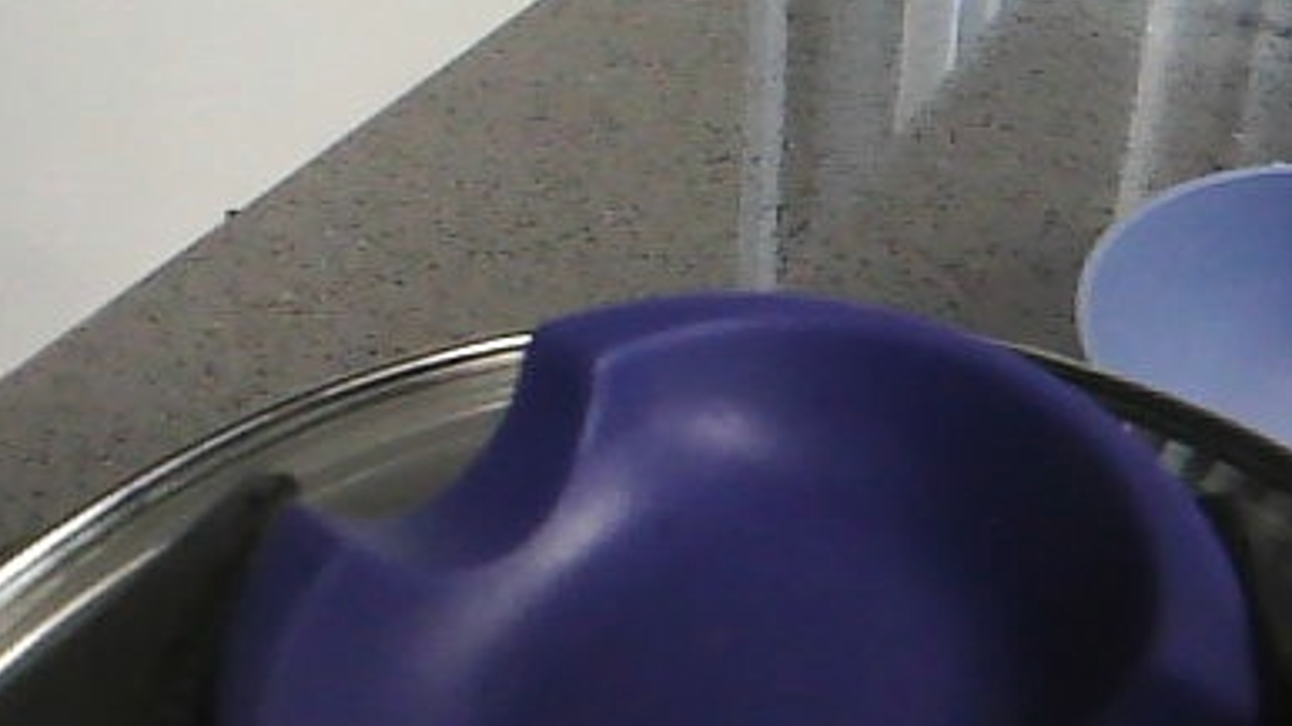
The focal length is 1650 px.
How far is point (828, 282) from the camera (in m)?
0.470
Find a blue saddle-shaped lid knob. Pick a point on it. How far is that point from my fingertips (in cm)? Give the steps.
Where the fingertips would meet: pixel (719, 599), depth ≈ 11.6 cm
Blue saddle-shaped lid knob: pixel (808, 664), depth ≈ 9.8 cm
Forward = object depth - fingertip depth = 9.8 - 11.6 = -1.8 cm
Right of the fingertips ≈ 0.5 cm
Down from the fingertips ≈ -0.1 cm
Total distance = √(forward² + right² + down²) = √((-1.8)² + 0.5² + (-0.1)²) = 1.9 cm
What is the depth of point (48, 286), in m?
0.422
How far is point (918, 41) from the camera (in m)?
0.600
